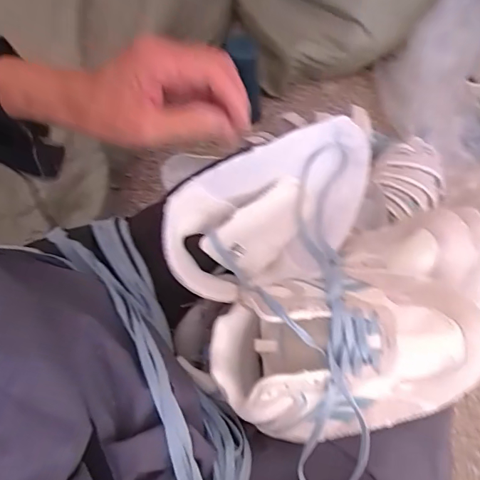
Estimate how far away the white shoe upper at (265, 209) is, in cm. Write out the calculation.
Edge pixels: (163, 250), (371, 163)
Real size ≈ 24.1 cm
Apparent size = √((371 − 163)² + (250 − 163)²) = 225 px
Focal length ≈ 400 px
Distance from the camera = focal length × real size / apparent size = 400 × 24.1 / 225 = 42.8 cm
